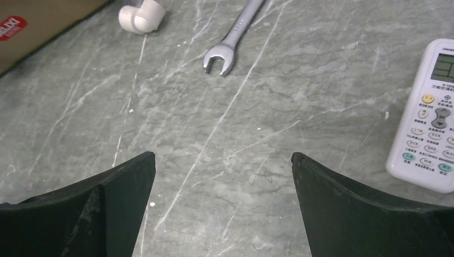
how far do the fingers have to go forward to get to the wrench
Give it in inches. 7.5 in
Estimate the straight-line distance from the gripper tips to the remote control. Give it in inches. 6.9 in
